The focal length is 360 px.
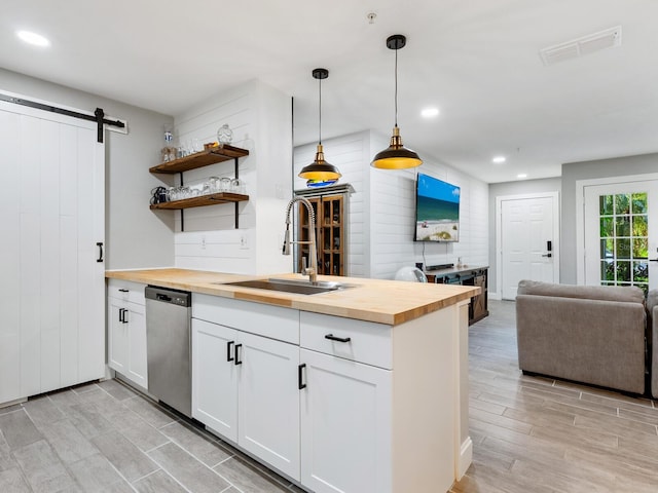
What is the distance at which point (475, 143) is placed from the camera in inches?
193

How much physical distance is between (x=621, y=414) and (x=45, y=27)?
459 centimetres

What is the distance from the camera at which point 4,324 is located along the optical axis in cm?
265

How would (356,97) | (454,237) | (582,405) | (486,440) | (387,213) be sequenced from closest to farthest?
(486,440) → (582,405) → (356,97) → (387,213) → (454,237)

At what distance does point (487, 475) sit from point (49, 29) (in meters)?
3.65

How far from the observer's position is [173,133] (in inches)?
148

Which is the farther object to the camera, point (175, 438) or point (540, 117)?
point (540, 117)

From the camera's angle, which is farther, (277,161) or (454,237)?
(454,237)

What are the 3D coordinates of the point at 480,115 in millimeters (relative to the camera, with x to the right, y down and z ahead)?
(1622, -1402, 3848)

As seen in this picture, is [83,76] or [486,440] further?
[83,76]

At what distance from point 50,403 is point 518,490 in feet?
10.4

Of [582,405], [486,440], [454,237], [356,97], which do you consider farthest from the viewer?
[454,237]

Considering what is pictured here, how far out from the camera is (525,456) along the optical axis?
6.61 ft

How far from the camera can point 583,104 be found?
139 inches

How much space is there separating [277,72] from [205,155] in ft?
2.88

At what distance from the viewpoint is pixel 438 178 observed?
584 centimetres

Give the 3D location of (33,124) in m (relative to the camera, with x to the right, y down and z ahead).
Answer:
(-2.28, -0.94, 2.78)

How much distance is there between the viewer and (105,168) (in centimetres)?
325

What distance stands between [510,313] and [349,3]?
5.71 meters

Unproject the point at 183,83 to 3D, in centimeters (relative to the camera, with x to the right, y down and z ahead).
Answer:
(-122, -137, 303)

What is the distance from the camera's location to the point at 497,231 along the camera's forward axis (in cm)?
805

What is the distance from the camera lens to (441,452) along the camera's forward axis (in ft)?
5.46

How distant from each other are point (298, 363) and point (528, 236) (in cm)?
743
